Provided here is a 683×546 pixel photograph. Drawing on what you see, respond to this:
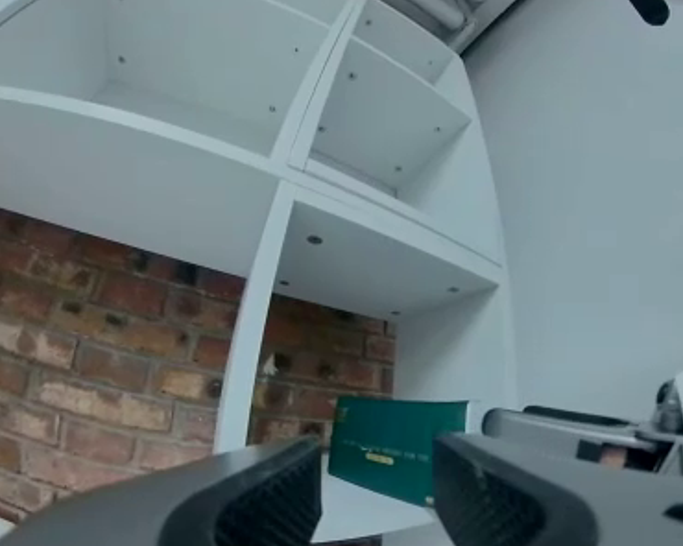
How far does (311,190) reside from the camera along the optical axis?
236mm

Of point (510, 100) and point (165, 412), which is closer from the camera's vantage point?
point (165, 412)

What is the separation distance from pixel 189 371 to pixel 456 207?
19.91 inches

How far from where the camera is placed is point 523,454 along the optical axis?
0.057 metres

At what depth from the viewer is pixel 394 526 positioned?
0.505 feet

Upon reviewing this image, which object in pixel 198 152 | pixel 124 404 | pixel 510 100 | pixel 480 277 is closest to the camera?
pixel 198 152

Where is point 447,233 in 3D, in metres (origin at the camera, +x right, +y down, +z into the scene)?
(0.118, -0.046, 0.298)

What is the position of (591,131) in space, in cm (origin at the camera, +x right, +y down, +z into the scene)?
(64.5, -40.1, 54.0)

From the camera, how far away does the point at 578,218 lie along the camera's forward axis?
53.5 cm

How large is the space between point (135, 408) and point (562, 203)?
98.3cm

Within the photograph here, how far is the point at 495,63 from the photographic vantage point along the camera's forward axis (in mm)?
966

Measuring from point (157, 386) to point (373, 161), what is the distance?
22.97 inches

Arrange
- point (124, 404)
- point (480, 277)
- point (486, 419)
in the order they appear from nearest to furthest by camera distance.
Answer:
point (486, 419)
point (480, 277)
point (124, 404)

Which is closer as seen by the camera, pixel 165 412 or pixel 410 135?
pixel 165 412

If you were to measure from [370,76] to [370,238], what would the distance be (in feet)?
1.105

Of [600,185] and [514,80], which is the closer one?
[600,185]

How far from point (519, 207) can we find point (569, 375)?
0.484 meters

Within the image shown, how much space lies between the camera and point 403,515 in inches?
6.59

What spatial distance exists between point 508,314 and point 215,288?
45.3cm

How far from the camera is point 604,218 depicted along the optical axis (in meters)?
0.475

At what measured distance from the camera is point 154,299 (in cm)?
41.6

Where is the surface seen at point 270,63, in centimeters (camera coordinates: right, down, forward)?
(-12.5, -35.3, 41.9)

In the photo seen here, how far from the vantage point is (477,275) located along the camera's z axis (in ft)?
0.984
